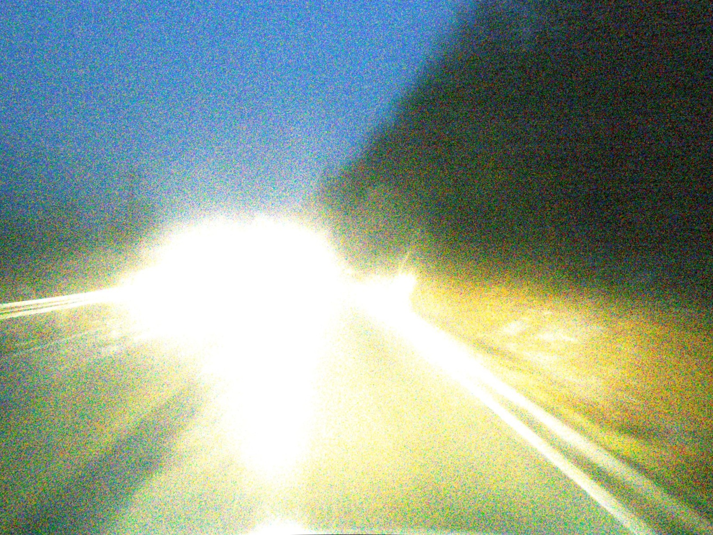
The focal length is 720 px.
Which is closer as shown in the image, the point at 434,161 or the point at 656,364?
the point at 656,364

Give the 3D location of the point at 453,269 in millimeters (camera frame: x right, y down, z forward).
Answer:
(3837, 83, 28565)

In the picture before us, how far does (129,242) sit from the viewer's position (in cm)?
4274

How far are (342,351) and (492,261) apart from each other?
477 inches

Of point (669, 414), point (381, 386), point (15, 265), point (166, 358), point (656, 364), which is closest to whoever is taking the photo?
point (669, 414)

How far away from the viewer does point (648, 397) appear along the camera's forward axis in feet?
25.4

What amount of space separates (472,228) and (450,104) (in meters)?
6.46

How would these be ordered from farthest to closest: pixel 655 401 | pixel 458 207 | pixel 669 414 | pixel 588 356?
pixel 458 207 → pixel 588 356 → pixel 655 401 → pixel 669 414

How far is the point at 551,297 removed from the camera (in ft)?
49.2

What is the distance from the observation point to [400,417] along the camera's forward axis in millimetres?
7286

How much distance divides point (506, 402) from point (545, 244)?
1379cm

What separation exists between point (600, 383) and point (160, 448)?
5445mm

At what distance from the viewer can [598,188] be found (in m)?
19.4

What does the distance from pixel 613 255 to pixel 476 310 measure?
12.9 ft

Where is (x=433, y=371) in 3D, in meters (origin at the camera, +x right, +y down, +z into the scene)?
(1.13, 1.44, 10.48)

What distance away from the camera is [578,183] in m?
19.4

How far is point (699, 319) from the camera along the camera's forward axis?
8.84 metres

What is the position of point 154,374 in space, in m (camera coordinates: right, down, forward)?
(-2.79, 1.41, 9.93)

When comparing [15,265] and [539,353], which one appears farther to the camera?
[15,265]

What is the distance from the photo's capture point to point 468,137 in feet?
94.4

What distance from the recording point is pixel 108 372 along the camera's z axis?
10.1 meters

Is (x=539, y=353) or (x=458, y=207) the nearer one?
(x=539, y=353)

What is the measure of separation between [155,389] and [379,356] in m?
4.56
